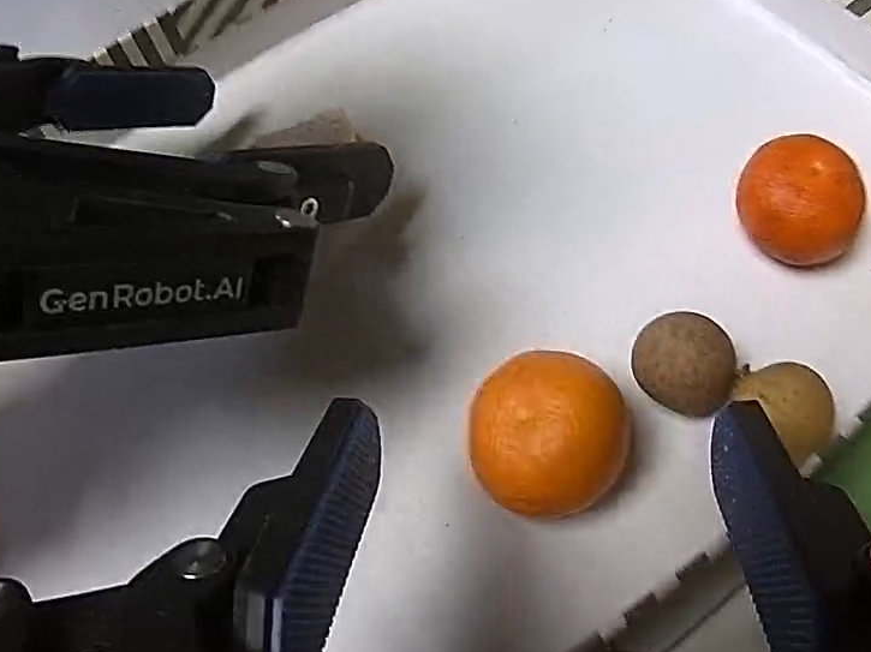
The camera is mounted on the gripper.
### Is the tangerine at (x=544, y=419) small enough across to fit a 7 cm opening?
yes

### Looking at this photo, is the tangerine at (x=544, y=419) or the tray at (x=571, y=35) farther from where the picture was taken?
The tray, by depth.

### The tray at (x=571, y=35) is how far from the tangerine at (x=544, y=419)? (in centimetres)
My estimate is 14.9 cm.

